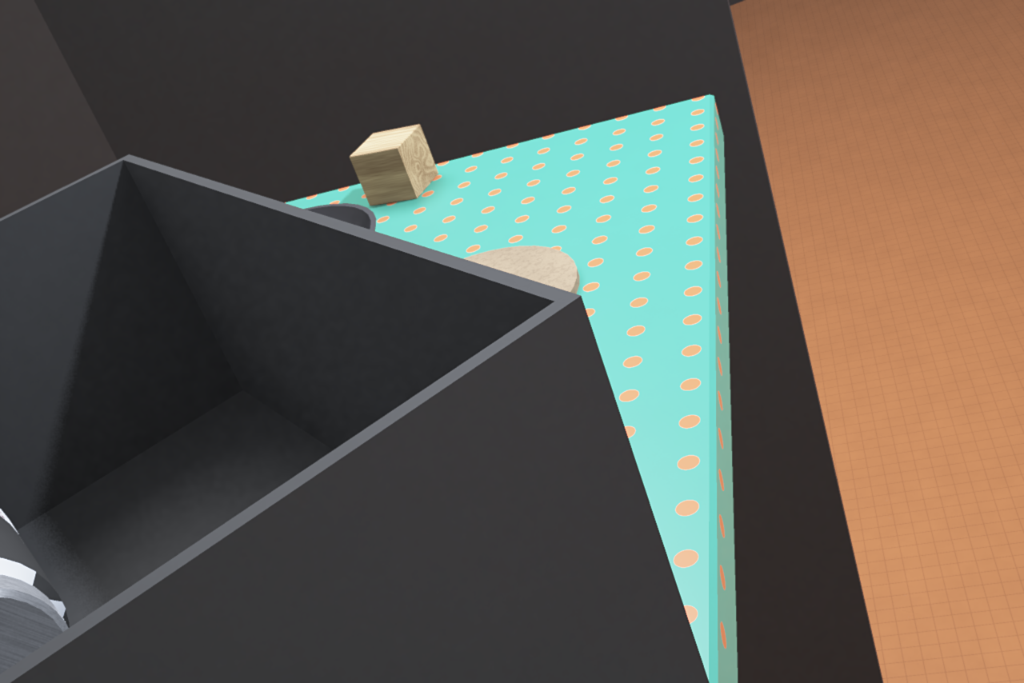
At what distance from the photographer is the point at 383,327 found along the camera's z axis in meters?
0.329

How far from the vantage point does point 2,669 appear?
33.8cm

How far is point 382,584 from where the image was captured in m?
0.224

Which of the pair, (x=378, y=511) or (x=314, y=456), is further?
(x=314, y=456)

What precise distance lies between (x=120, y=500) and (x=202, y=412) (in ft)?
0.192

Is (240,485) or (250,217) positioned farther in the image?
(240,485)

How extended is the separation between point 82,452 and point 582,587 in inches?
11.93

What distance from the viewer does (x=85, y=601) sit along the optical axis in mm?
414

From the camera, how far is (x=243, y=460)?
466 mm

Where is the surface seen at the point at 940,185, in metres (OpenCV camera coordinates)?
(0.913, -0.332, 2.423)

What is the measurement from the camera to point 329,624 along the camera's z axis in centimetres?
21.8

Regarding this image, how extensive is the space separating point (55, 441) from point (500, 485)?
307 mm

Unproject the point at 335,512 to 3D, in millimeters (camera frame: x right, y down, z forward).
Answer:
(-33, 32, 213)

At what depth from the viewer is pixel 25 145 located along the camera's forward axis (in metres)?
3.809

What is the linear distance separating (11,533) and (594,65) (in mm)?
611

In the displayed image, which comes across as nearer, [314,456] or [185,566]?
[185,566]

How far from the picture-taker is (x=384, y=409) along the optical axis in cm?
37.0

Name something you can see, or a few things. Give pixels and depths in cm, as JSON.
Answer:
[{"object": "cube", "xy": [394, 165], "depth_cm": 66.4}]
